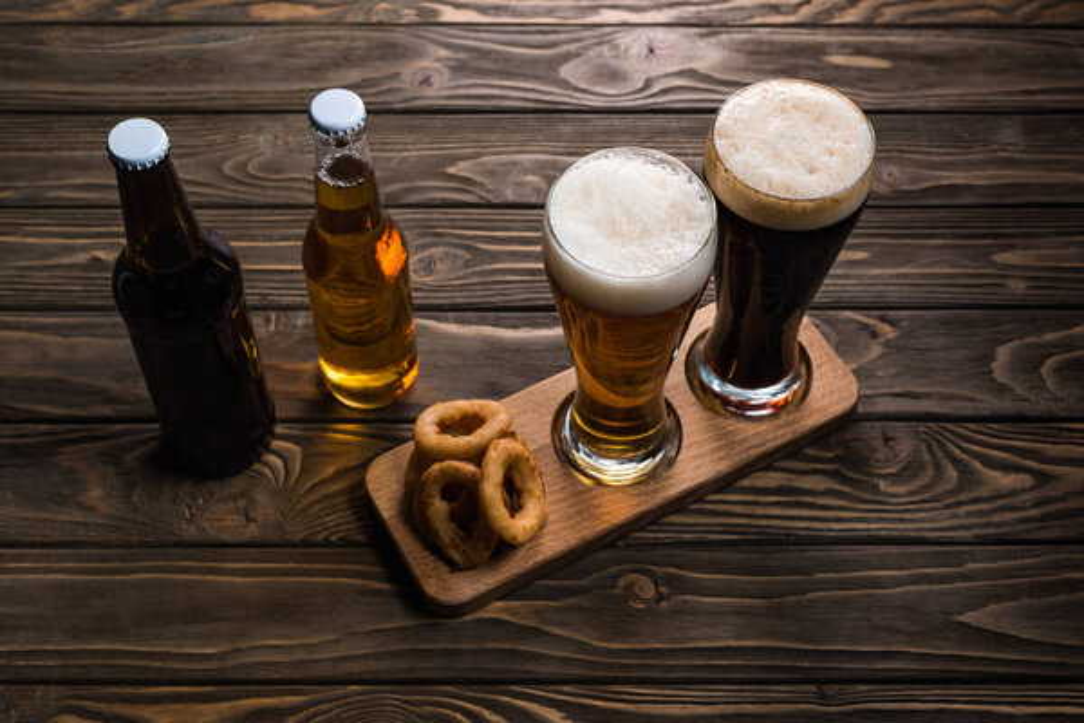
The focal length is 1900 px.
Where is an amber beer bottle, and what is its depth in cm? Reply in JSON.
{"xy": [185, 313], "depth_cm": 89.2}
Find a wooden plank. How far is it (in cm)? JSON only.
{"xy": [611, 505], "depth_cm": 97.2}
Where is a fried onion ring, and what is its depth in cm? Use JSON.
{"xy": [521, 497], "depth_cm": 95.7}
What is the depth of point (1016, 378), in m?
1.037
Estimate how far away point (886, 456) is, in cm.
101.1
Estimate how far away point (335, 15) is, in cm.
121.0
